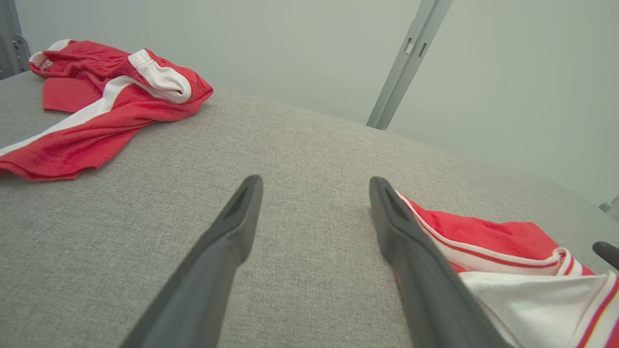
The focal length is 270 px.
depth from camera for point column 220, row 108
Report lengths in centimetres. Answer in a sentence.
From the lens, point column 220, row 108 is about 35.6 centimetres away.
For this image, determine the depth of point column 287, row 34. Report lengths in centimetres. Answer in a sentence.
The depth of point column 287, row 34 is 65.7 centimetres.
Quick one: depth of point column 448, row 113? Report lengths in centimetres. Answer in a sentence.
Looking through the camera, point column 448, row 113 is about 78.7 centimetres away.
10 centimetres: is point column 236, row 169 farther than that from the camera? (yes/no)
Yes
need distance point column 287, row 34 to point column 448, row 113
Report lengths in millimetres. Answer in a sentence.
In the real scene, point column 287, row 34 and point column 448, row 113 are separated by 515 millimetres, point to point.
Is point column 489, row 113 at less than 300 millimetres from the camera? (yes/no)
No
